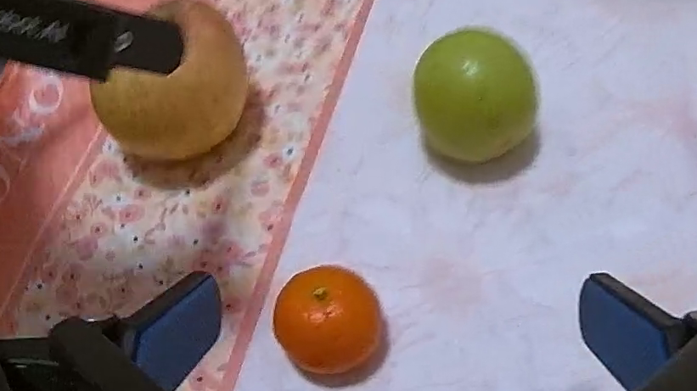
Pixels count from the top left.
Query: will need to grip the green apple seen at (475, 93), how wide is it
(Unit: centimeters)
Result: ~4.9 cm.
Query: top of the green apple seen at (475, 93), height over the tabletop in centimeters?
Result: ~4.7 cm.
